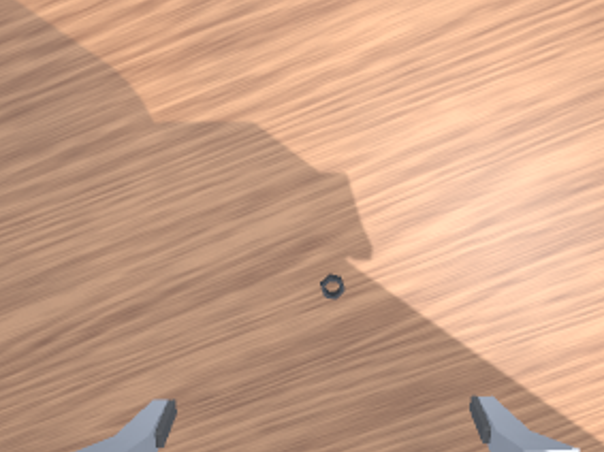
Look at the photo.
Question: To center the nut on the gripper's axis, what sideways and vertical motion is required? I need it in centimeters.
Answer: right: 0.2 cm, up: 0.8 cm

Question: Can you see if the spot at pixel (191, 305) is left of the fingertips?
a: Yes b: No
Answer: a

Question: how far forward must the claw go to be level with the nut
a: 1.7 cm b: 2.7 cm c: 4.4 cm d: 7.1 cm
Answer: d

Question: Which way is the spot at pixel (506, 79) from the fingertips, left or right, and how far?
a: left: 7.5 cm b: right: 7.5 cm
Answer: b

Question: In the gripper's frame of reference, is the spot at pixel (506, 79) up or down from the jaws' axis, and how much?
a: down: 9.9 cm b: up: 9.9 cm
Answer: b

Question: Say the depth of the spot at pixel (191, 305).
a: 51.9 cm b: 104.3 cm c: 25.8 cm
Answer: c

